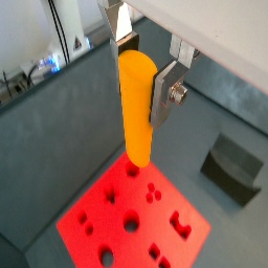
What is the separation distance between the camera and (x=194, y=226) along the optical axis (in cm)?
33.7

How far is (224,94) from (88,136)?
47.0 cm

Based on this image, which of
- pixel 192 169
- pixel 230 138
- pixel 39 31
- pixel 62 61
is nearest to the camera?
pixel 192 169

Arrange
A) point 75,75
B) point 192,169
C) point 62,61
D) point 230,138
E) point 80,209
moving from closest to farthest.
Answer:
point 80,209 → point 75,75 → point 192,169 → point 230,138 → point 62,61

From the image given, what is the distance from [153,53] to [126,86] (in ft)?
1.57

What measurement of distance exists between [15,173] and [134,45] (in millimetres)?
353

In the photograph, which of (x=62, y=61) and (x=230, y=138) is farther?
(x=62, y=61)

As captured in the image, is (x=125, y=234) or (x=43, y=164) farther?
(x=43, y=164)

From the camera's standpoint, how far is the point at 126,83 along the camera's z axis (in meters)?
0.13

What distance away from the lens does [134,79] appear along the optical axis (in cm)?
12.1

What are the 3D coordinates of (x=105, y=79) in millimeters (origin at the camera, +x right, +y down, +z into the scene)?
(-74, -121, 472)

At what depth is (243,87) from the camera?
0.54m

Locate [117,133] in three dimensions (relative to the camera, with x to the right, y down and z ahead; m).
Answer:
(-0.039, -0.004, 0.492)

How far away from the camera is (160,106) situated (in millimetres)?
125

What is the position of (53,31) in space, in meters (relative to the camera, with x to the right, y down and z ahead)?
(-0.264, -0.266, 0.557)

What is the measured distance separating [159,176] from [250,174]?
0.848ft

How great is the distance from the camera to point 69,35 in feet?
1.82

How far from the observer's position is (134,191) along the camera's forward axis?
378 millimetres

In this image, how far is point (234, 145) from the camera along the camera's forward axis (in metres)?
0.46

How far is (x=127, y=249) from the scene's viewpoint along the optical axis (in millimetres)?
319

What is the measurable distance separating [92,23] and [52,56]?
451mm

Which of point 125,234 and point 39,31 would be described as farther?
point 39,31

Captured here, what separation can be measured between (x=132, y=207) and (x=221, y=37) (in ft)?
1.10
